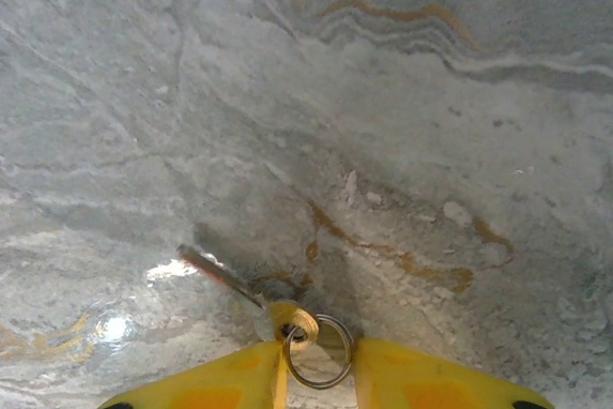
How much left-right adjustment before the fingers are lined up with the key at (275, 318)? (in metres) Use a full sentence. The left-right offset of the key at (275, 318) with respect to the end effector is 0.010 metres to the left.
